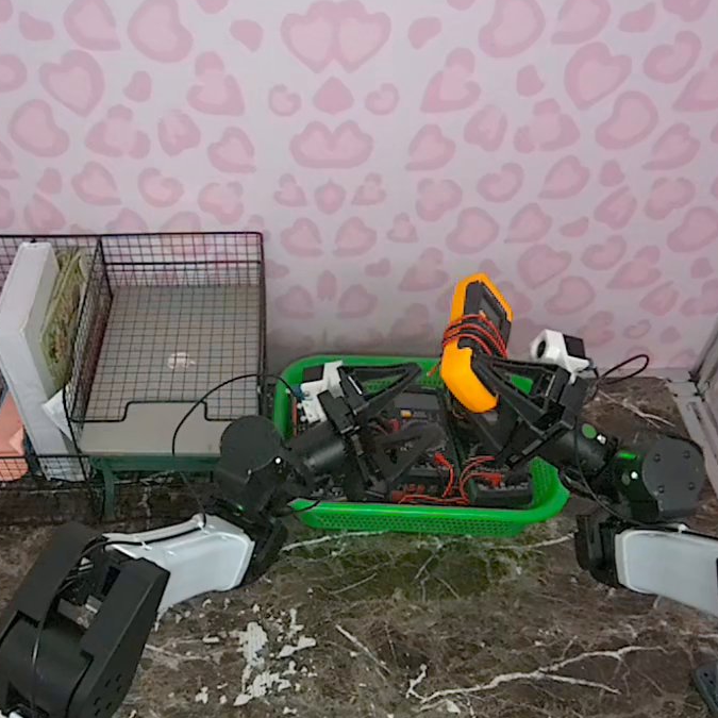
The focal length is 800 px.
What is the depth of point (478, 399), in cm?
75.8
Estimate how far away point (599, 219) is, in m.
1.066
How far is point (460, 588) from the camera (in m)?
1.001
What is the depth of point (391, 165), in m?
1.009
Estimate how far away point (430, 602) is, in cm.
98.8
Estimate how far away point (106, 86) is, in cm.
93.0
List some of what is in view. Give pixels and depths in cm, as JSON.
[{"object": "black wire desk organizer", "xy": [97, 352], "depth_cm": 105.3}, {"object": "pink notebook", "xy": [1, 460], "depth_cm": 104.5}, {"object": "white upright folder", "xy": [35, 333], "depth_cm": 95.7}]
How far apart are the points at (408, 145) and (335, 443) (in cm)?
43.3
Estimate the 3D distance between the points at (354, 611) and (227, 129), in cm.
61.1
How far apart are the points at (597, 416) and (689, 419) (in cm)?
14.7
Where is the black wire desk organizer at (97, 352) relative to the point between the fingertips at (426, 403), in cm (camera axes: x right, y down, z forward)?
-39.4, -8.0, 23.2
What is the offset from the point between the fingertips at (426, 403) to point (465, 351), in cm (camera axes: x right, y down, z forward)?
2.5, -4.5, -7.0
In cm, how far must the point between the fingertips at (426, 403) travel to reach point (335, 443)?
10.8
